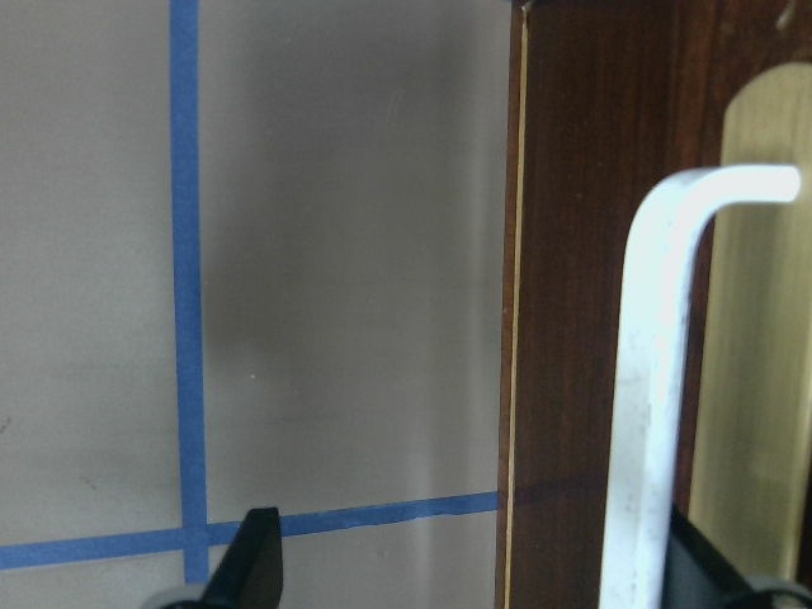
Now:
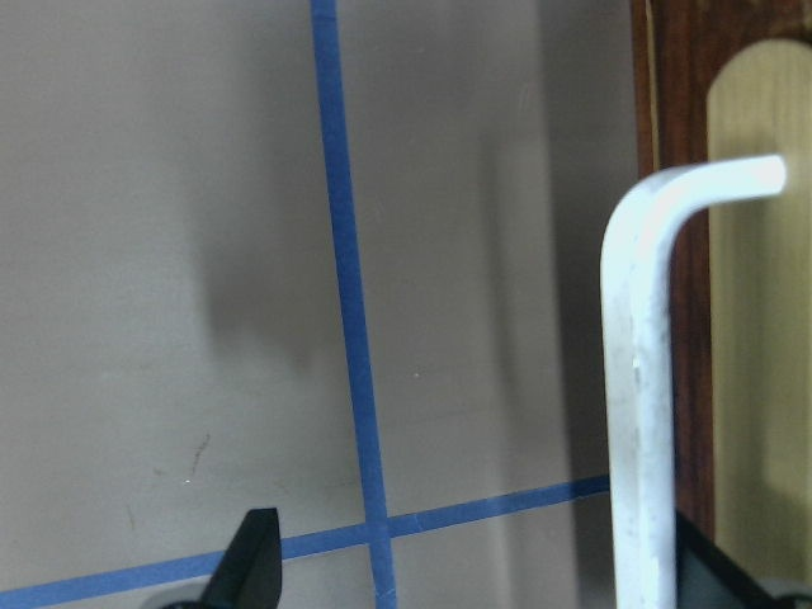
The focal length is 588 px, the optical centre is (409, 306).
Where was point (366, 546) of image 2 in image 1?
[180, 552]
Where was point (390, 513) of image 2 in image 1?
[210, 519]
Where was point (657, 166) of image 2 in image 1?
[520, 192]
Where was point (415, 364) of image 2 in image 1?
[252, 365]
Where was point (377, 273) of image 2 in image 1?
[218, 265]
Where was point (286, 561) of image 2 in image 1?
[88, 562]
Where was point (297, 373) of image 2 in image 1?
[118, 361]
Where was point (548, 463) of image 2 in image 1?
[388, 481]
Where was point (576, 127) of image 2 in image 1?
[445, 142]
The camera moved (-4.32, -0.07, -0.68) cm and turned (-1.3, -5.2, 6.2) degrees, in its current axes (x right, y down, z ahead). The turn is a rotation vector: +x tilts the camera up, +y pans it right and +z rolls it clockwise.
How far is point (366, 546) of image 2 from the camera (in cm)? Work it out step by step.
Same point in image 1: (180, 552)
Lens distortion: small
Without the rotation = (180, 552) rotated by (1.3, 5.2, -6.2) degrees = (267, 549)
Parallax in x = 267 - 366 = -99 px
Pixels from centre = 267 - 409 = -142 px
Depth = (focal length * move right - pixels from centre * move ahead) / parallax = (588 * (-4.32) - (-142) * (-0.68)) / (-99) = (-2540.16 - 96.56) / (-99) = -2636.72 / (-99) = 26.6 cm
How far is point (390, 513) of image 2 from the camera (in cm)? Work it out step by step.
Same point in image 1: (210, 519)
Lens distortion: small
Without the rotation = (210, 519) rotated by (1.3, 5.2, -6.2) degrees = (292, 516)
Parallax in x = 292 - 390 = -98 px
Pixels from centre = 292 - 409 = -117 px
Depth = (focal length * move right - pixels from centre * move ahead) / parallax = (588 * (-4.32) - (-117) * (-0.68)) / (-98) = (-2540.16 - 79.56) / (-98) = -2619.72 / (-98) = 26.7 cm
